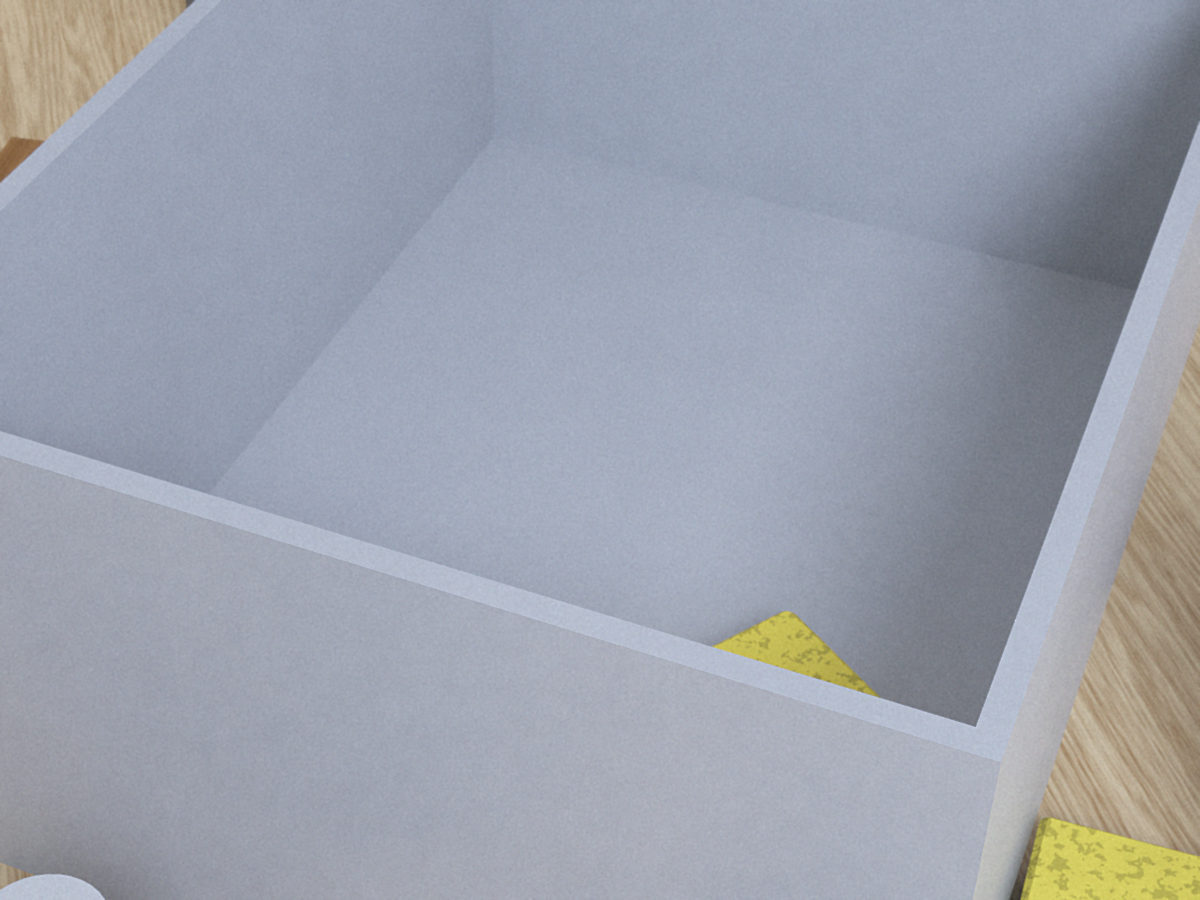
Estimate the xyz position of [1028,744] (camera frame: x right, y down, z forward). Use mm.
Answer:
(101, 69, 517)

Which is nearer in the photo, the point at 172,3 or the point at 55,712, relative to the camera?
the point at 55,712

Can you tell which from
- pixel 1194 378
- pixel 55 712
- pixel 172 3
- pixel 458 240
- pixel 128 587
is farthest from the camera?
pixel 172 3

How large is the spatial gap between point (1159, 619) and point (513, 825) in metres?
0.277

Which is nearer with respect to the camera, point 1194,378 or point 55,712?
point 55,712

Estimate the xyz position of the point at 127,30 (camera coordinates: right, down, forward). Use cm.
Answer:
(-20.9, -18.6, 97.2)

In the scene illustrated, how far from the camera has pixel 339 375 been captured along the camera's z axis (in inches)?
31.21

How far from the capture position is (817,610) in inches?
27.88

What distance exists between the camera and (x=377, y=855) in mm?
555

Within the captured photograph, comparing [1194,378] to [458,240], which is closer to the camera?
[1194,378]

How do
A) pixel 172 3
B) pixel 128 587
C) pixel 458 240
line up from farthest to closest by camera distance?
pixel 172 3 > pixel 458 240 > pixel 128 587

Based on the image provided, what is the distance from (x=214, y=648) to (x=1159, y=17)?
1.379 feet

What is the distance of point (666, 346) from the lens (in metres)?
0.807

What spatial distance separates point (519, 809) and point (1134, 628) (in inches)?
10.63

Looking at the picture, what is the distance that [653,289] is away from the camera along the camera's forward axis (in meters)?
0.833

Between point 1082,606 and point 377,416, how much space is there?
28.9 centimetres

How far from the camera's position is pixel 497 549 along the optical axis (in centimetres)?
72.7

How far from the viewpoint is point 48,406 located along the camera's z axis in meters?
0.632

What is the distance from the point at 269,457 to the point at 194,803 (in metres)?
0.207

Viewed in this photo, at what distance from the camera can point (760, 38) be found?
0.830 metres

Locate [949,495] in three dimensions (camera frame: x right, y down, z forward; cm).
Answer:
(11.9, 1.6, 74.9)

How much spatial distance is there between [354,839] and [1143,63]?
41.0 centimetres

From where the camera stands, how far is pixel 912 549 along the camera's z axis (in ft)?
2.394
